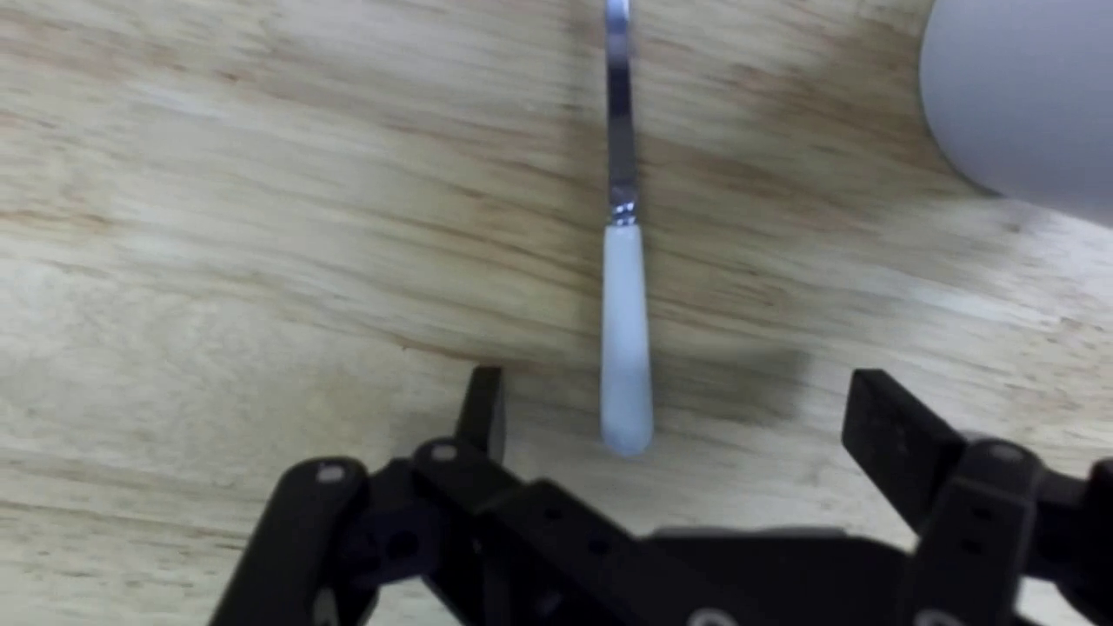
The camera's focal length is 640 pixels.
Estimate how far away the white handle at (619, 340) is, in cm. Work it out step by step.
True size ≈ 1.1 cm
Endpoints: (602, 340), (648, 340)
Size in the image = 648 - 602 = 46 px
Distance = focal length × true size / size in the image = 640 × 1.1 / 46 = 15.3 cm
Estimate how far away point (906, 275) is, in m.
0.162
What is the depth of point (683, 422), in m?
0.173
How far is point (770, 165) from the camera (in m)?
0.150
